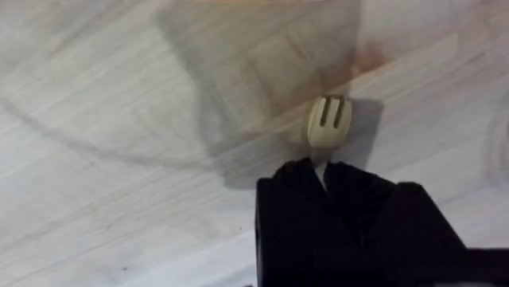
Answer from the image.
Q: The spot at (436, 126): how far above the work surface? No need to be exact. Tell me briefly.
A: It's 0cm up.
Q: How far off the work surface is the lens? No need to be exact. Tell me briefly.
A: The camera is at 16cm.
